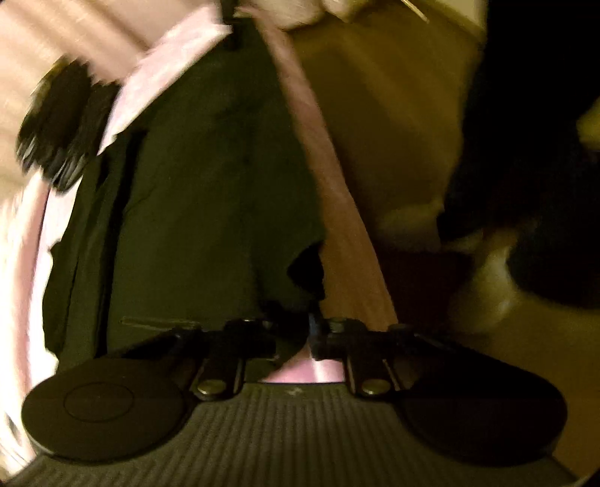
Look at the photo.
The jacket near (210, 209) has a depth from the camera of 0.236 m.
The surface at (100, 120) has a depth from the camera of 0.602 m.
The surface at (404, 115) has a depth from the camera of 0.798 m.
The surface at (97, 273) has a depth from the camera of 0.317 m.
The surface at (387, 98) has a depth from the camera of 0.848 m.
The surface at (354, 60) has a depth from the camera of 0.982 m.
